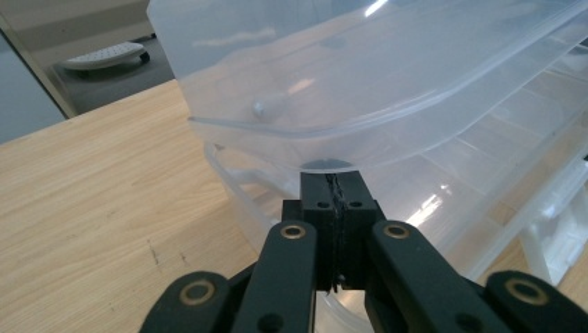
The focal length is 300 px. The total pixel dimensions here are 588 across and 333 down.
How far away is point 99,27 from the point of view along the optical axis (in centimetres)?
114.2

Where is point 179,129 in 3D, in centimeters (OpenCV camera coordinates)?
(-14.8, -4.7, 39.1)

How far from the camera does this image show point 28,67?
3.504 feet

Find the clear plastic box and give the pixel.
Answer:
(388, 89)

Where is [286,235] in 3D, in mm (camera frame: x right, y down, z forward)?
(-2, 17, 72)

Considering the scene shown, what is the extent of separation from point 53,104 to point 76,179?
1.104m

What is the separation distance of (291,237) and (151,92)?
458 millimetres

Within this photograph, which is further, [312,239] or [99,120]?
[99,120]

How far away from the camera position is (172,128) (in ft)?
1.293

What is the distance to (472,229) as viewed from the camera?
269mm

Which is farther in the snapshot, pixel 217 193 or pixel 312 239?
pixel 217 193

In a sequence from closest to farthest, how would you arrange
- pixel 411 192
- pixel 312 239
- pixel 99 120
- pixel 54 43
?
pixel 312 239 → pixel 411 192 → pixel 99 120 → pixel 54 43

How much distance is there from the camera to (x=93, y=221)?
29.7 cm

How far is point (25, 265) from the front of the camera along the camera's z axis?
26.7 centimetres

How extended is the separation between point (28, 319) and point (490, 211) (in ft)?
1.327

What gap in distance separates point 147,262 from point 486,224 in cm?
30.7

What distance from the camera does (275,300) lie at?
2.06 inches

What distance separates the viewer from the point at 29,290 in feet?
0.825
